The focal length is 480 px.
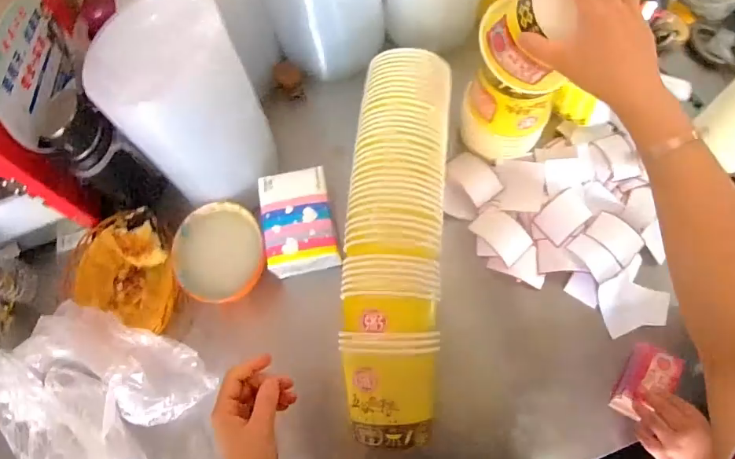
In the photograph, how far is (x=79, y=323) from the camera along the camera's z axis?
50.3cm

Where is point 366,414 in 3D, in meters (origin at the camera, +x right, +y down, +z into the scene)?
(-0.007, 0.193, 0.484)

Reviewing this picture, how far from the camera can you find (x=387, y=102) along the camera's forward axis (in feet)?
1.921

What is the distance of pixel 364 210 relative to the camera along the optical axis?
0.549 m

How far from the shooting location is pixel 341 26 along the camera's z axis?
2.128ft

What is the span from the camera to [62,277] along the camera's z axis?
2.110 ft

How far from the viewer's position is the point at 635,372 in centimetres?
54.7

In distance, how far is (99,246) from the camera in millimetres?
626

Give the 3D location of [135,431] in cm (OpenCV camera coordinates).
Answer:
(-31.6, 25.6, 54.2)

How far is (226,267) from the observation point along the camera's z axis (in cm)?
57.3

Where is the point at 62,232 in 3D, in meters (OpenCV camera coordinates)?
(-0.447, 0.006, 0.598)

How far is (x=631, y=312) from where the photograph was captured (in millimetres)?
566
